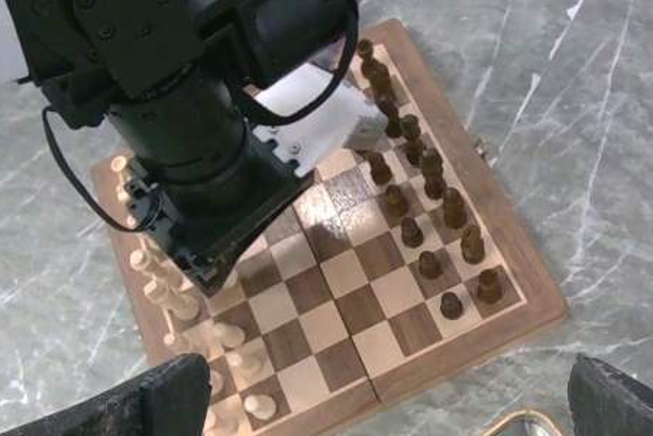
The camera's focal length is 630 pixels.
Can you tell how far the square wooden chessboard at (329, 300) is from the camera?
17.9in
Tell me which way, left or right, the TCP should go for the square wooden chessboard.
left
